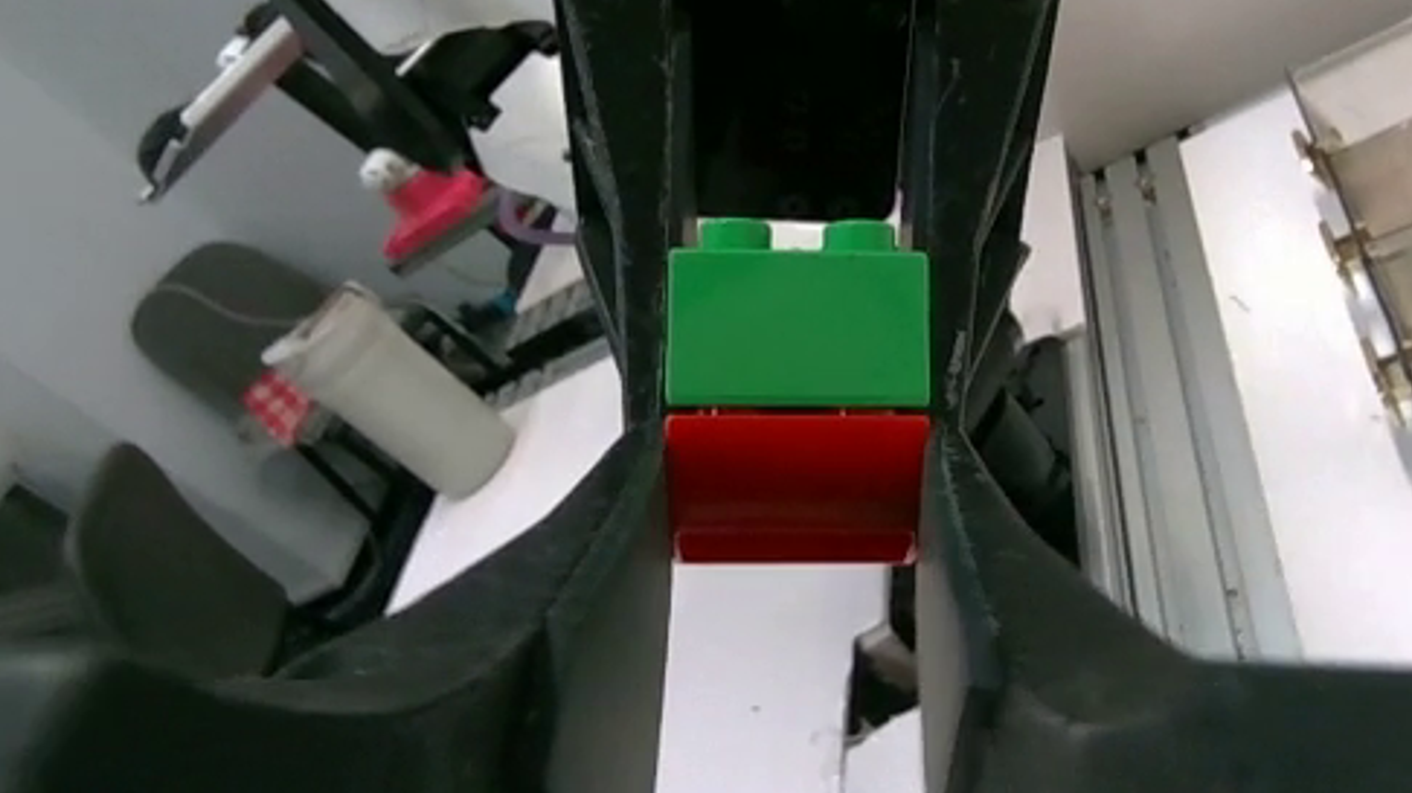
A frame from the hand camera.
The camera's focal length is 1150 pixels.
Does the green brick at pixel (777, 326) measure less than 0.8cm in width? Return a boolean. False
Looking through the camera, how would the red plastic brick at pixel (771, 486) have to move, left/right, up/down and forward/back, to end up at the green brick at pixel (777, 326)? Right 0.1cm; up 1.9cm; forward 0.1cm.
